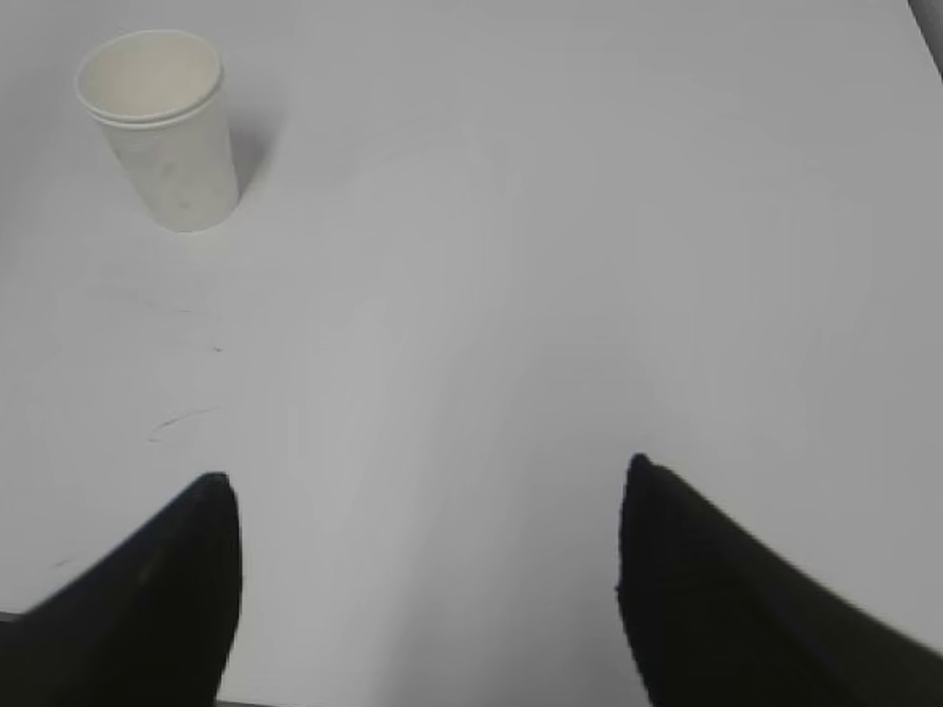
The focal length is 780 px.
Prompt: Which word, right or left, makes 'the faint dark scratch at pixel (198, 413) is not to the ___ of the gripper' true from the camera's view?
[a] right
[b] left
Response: [a] right

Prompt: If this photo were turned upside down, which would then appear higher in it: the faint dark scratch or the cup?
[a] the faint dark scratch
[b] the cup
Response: [a] the faint dark scratch

